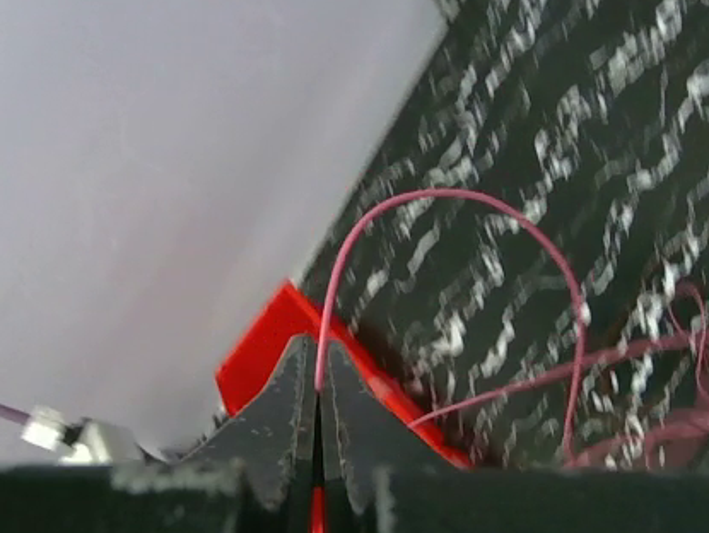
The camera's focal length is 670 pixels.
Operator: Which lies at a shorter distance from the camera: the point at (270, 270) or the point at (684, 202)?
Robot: point at (684, 202)
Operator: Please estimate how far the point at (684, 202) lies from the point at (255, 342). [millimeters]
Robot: 454
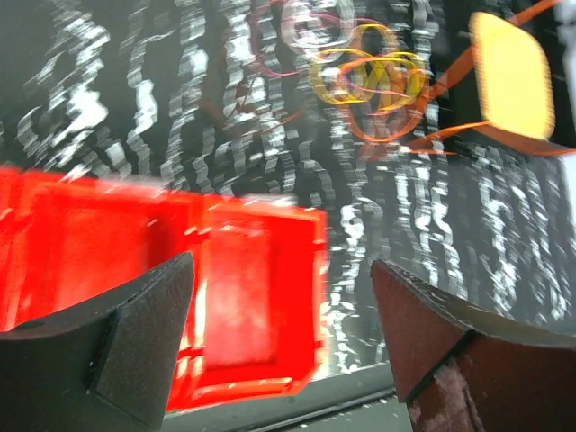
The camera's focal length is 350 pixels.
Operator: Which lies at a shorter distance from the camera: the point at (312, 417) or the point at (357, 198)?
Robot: point at (312, 417)
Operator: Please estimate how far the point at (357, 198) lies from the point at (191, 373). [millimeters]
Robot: 294
